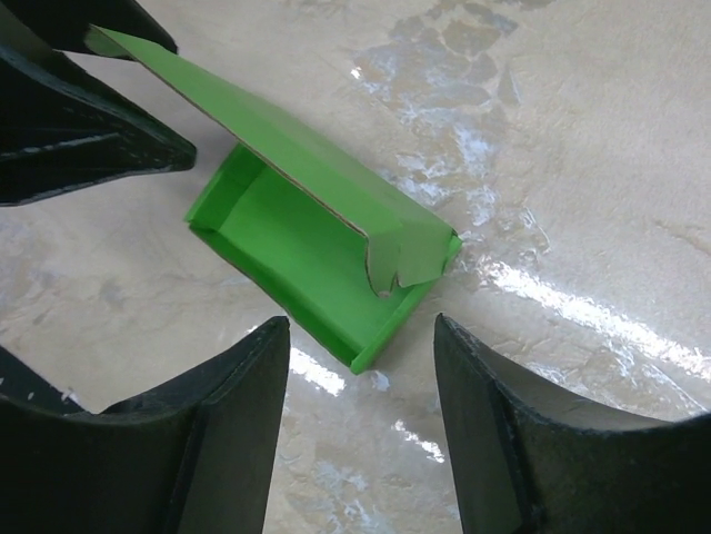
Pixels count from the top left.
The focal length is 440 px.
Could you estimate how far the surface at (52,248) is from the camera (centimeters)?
29.6 cm

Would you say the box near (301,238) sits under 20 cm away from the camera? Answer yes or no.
no

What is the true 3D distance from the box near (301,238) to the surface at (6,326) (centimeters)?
22.4 cm

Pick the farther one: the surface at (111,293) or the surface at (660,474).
the surface at (111,293)

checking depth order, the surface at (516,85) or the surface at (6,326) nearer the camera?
the surface at (516,85)

